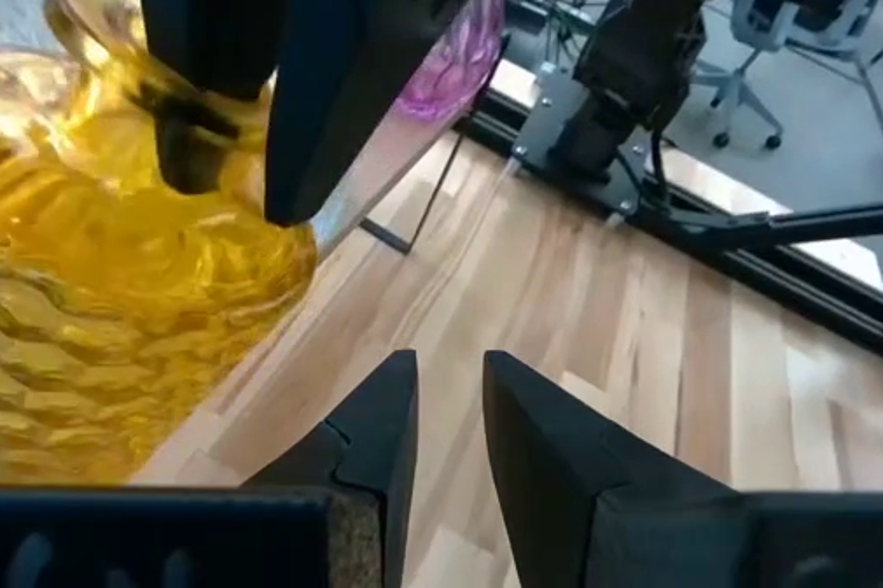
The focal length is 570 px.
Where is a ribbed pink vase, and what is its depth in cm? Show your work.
Position in the image: (443, 86)
Edge pixels: (419, 118), (503, 0)
Span in pixels = sqrt((503 - 419)**2 + (118 - 0)**2) = 145 px
Actual span ~ 6.4 cm
Depth = focal length * actual span / span in pixels = 570 * 6.4 / 145 = 25.2 cm
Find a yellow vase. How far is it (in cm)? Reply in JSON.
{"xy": [81, 289], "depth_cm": 7.9}
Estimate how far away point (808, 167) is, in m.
2.776
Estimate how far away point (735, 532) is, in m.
0.039
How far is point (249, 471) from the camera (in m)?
0.297
